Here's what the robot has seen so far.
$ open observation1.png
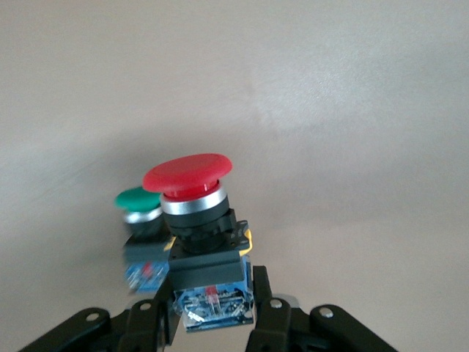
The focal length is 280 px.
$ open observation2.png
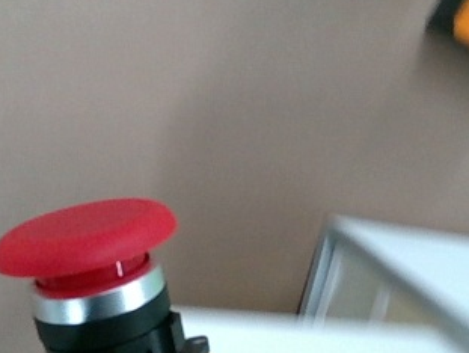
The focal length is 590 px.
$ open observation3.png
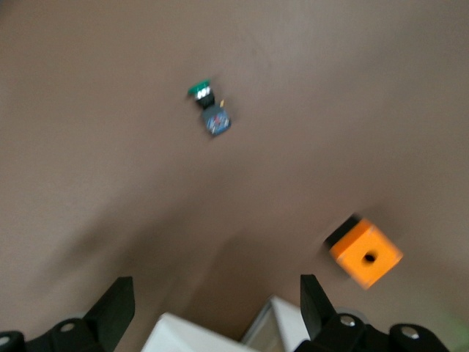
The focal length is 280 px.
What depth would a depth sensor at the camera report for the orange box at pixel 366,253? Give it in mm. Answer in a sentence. Along the camera's viewing axis, the orange box at pixel 366,253 is 449 mm out.
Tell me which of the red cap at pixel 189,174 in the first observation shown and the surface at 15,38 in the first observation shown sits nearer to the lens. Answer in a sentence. Between the red cap at pixel 189,174 in the first observation shown and the surface at 15,38 in the first observation shown, the one more in the foreground is the red cap at pixel 189,174 in the first observation shown.
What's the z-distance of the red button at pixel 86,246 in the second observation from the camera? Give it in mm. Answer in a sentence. The camera sees the red button at pixel 86,246 in the second observation at a depth of 113 mm.
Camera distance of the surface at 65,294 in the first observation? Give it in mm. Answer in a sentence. The depth of the surface at 65,294 in the first observation is 248 mm.
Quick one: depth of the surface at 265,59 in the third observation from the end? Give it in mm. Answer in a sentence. The camera sees the surface at 265,59 in the third observation from the end at a depth of 217 mm.
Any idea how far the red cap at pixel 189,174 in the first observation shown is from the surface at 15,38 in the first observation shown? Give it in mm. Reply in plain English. Straight-line distance, the red cap at pixel 189,174 in the first observation shown to the surface at 15,38 in the first observation shown: 199 mm.
